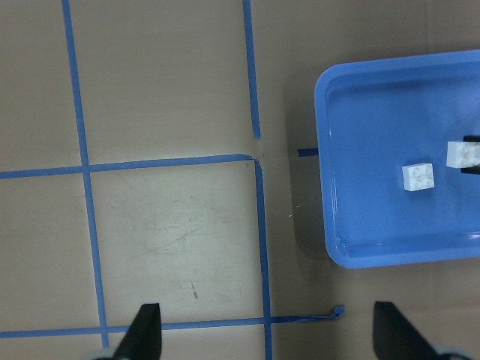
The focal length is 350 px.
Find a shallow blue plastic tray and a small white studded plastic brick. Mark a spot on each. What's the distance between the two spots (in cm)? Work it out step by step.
Shallow blue plastic tray: pixel (388, 114), depth ≈ 47.3 cm
Small white studded plastic brick: pixel (417, 174), depth ≈ 46.1 cm
Gap across the image ≈ 8.8 cm
Depth gap = 47.3 - 46.1 = 1.2 cm
Total distance = sqrt(gap across the image^2 + depth gap^2) = sqrt(8.8^2 + 1.2^2) = 8.9 cm
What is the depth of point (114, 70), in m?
0.473
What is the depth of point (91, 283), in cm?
50.6
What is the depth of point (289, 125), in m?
0.479
